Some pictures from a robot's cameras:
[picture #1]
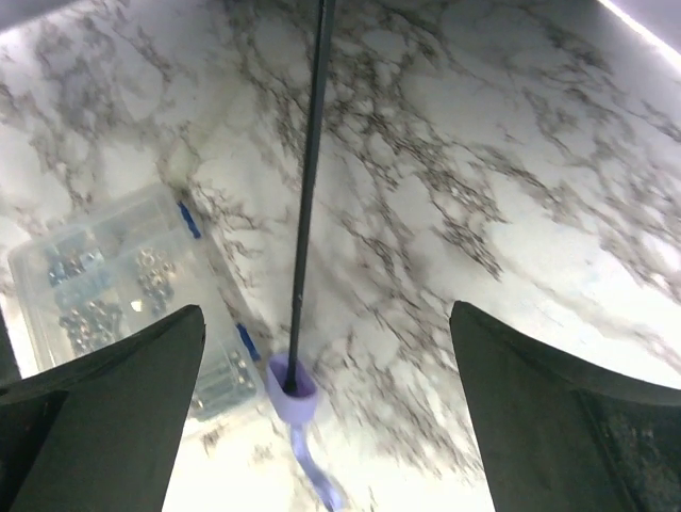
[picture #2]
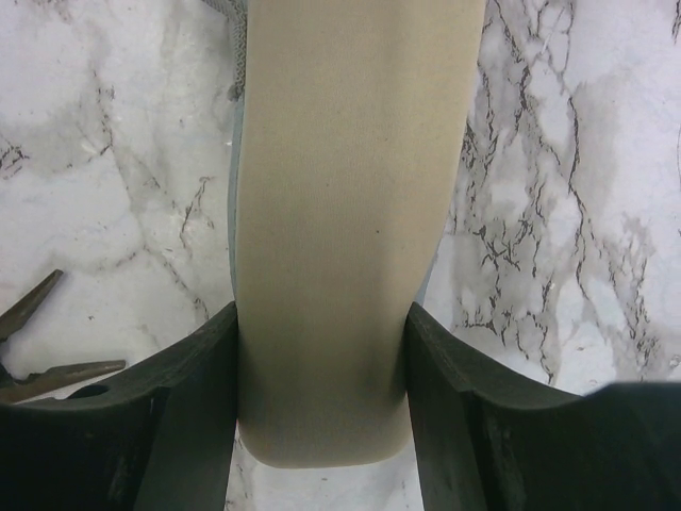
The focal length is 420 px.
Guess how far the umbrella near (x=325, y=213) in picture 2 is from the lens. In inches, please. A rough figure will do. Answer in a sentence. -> It's about 4 inches away.
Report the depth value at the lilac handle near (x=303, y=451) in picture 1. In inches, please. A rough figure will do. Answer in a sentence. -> The depth is 12 inches.
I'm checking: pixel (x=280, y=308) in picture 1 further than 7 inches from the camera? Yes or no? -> yes
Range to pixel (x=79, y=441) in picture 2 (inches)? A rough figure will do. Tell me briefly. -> Around 2 inches.
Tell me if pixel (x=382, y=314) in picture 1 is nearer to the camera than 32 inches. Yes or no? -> yes
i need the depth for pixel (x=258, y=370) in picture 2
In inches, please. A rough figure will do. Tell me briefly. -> About 5 inches.
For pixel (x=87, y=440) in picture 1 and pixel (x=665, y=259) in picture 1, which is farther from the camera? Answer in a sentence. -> I think pixel (x=665, y=259) in picture 1.
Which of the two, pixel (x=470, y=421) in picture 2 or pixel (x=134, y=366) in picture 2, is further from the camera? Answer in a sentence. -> It would be pixel (x=134, y=366) in picture 2.
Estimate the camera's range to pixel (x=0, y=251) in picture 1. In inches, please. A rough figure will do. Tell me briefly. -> Roughly 15 inches.
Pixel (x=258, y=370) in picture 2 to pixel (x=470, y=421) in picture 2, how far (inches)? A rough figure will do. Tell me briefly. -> Best guess: 3 inches.
